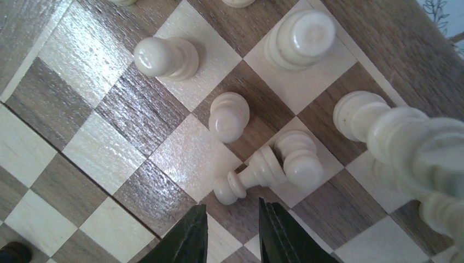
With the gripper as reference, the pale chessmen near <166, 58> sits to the left.
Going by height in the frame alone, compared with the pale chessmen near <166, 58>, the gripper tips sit lower.
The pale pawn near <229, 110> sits 4.8 centimetres from the gripper's fingertips.
